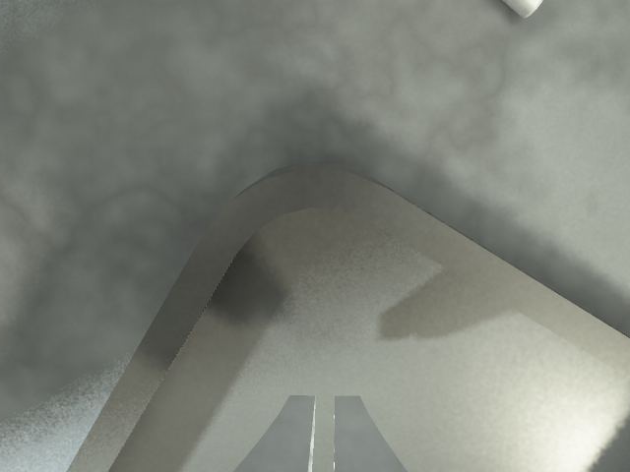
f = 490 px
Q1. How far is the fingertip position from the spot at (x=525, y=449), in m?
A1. The gap is 0.059 meters.

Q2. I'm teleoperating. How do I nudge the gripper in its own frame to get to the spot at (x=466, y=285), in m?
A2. 0.033 meters right, 0.020 meters up and 0.018 meters forward in the gripper frame.

